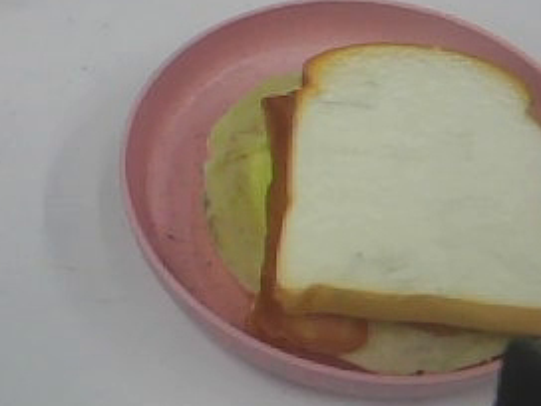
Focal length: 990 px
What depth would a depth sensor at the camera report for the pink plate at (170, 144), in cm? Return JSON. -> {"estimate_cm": 45.0}
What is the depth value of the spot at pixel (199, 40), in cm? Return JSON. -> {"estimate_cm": 46.6}
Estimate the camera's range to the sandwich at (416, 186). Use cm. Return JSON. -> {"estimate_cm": 38.9}
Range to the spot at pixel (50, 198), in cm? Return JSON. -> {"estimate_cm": 44.2}
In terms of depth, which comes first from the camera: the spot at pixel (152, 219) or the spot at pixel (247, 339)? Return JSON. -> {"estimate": "spot at pixel (247, 339)"}
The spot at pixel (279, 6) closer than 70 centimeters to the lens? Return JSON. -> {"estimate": true}
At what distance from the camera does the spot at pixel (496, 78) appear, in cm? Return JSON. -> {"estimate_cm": 42.8}
